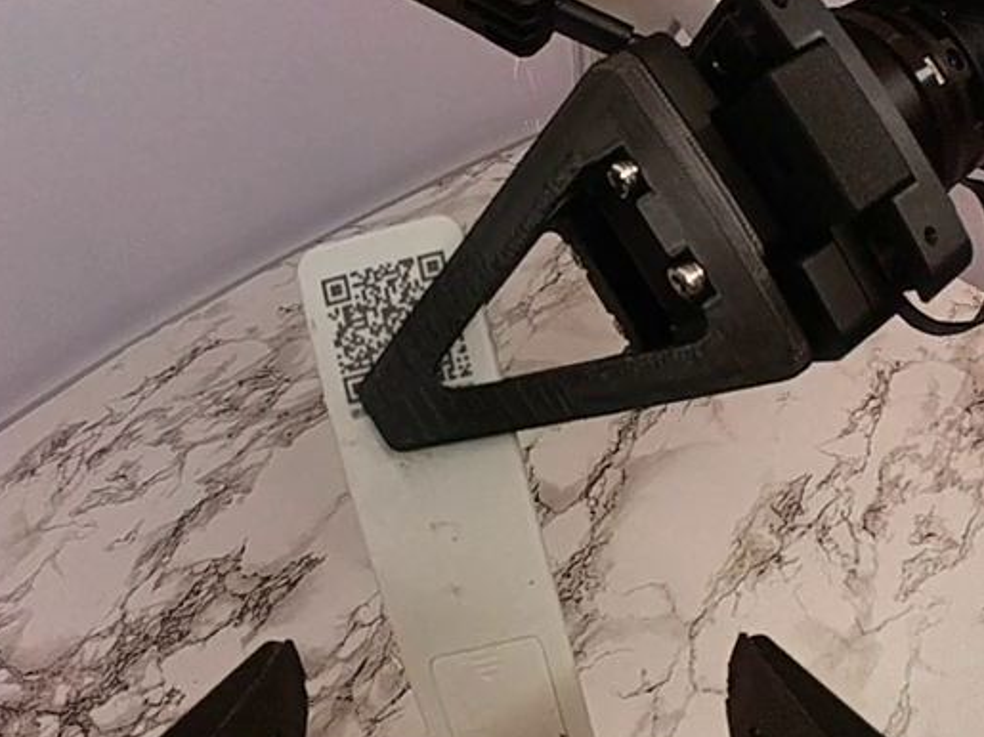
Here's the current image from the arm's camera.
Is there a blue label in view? Nope
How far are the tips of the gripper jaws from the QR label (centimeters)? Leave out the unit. 7.0
